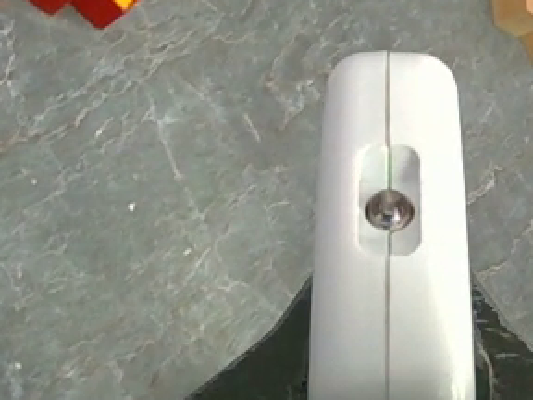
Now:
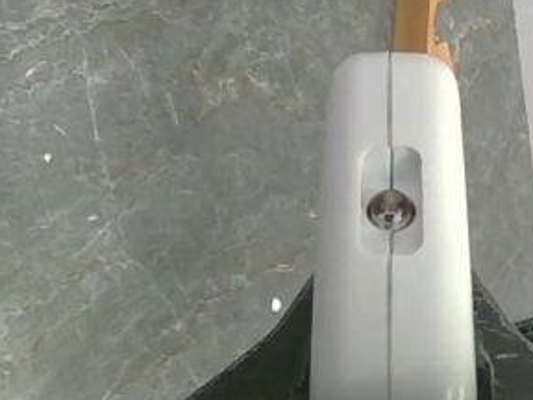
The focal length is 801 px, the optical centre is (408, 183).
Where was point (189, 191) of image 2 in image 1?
[284, 202]
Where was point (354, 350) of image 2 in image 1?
moved
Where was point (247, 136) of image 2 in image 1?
hidden
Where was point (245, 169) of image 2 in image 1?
hidden
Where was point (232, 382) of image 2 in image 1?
on the gripper
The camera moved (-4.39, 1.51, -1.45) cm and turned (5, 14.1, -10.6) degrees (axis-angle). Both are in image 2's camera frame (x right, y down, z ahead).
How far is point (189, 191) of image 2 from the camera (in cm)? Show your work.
Same point in image 1: (284, 202)
Lens distortion: small
Corrected for the turn = (284, 202) rotated by (-5, -14.1, 10.6) degrees = (61, 232)
Parallax in x = 61 - 189 = -128 px
Pixels from centre = 61 - 408 = -347 px
Depth = (focal length × move right - pixels from centre × move ahead) / parallax = (801 × (-4.39) - (-347) × (-1.45)) / (-128) = (-3516.39 - 503.15) / (-128) = -4019.54 / (-128) = 31.4 cm
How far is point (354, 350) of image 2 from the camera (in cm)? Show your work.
Same point in image 1: it moved, so can't triangulate
Depth ≈ 8.2 cm
